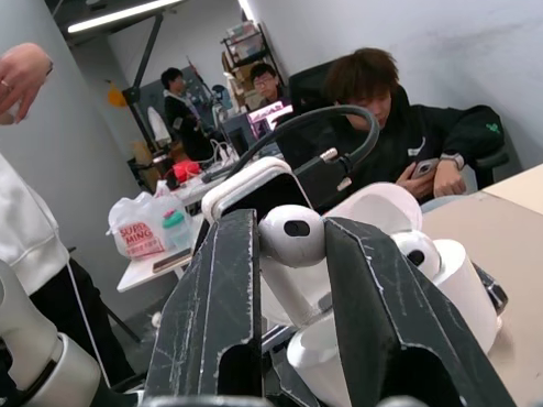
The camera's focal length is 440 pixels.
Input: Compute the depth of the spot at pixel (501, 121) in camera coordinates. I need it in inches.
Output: approx. 51.4 inches
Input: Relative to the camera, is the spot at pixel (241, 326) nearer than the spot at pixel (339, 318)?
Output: yes
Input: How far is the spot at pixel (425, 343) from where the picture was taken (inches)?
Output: approx. 2.4 inches
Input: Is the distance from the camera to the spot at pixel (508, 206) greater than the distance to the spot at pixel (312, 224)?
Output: yes
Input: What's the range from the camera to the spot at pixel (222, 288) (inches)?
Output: approx. 2.6 inches
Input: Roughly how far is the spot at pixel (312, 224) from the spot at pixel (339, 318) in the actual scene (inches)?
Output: approx. 1.0 inches
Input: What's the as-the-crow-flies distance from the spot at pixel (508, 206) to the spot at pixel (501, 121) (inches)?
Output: approx. 31.3 inches
